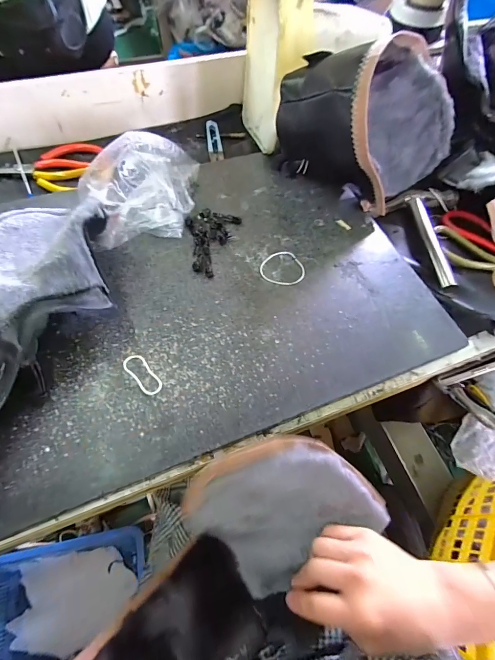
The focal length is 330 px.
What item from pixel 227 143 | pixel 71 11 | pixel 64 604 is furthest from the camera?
pixel 71 11

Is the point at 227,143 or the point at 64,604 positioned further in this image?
the point at 64,604

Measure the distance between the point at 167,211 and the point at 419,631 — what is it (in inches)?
18.76

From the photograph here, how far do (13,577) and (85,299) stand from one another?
3.221 feet

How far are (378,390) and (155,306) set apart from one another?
0.272 m

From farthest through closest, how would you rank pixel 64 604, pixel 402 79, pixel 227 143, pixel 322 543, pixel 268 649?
pixel 64 604 > pixel 227 143 > pixel 402 79 > pixel 268 649 > pixel 322 543

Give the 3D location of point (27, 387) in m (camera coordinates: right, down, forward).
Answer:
(-0.214, 0.056, 0.324)

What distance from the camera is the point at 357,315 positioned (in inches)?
15.67

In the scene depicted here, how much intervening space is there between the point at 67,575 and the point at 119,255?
915 millimetres

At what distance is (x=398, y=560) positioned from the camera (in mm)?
282

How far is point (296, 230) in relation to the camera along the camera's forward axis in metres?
0.461

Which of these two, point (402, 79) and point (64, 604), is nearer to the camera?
point (402, 79)

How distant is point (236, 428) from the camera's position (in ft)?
1.068

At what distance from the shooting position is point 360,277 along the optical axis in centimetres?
42.7

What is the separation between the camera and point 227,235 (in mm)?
443

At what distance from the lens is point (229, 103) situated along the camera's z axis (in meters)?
0.590

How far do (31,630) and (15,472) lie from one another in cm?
93.7

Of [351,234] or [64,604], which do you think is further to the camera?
[64,604]

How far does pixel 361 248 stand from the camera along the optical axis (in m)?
0.456

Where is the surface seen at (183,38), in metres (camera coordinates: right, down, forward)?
(-0.296, -1.355, 1.546)

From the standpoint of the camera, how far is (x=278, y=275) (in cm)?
41.8

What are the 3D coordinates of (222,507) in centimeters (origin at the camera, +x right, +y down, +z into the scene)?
(-2.4, 17.3, 32.5)

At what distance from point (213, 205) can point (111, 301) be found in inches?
8.32
